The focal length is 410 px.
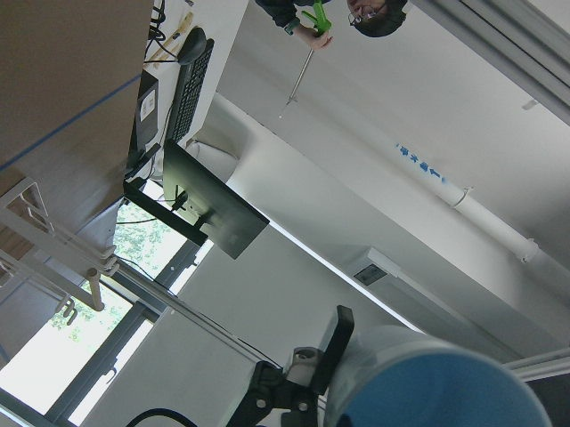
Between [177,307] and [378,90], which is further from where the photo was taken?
[378,90]

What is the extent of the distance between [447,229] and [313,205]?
0.83 m

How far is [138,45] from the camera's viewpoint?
0.66 metres

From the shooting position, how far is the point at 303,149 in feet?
7.88

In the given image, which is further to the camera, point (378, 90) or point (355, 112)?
point (378, 90)

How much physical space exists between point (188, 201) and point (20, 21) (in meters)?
0.80

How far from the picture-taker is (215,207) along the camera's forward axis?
110.5 cm

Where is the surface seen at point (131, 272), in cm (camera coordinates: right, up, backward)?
(-48.8, -18.0, -131.2)

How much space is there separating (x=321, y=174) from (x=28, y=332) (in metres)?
1.71

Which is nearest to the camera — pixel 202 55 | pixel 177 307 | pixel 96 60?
pixel 96 60

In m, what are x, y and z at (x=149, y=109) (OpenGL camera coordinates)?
(-0.317, 0.247, -0.964)

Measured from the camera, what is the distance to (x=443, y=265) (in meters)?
2.50

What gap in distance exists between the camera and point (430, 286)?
2693 mm

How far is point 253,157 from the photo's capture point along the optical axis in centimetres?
260.1

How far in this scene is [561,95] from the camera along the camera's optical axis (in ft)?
1.46

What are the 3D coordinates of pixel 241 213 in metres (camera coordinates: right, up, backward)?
(-0.110, 0.007, -1.041)

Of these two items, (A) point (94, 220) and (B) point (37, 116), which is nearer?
(B) point (37, 116)

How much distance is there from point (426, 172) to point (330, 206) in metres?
0.61

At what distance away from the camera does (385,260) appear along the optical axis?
2665 mm

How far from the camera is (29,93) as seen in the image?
50.1 cm

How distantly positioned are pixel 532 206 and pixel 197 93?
2.42 metres

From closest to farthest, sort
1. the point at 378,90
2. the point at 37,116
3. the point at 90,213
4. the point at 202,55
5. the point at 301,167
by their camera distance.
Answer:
the point at 37,116
the point at 90,213
the point at 202,55
the point at 301,167
the point at 378,90

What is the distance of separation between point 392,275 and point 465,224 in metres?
0.56
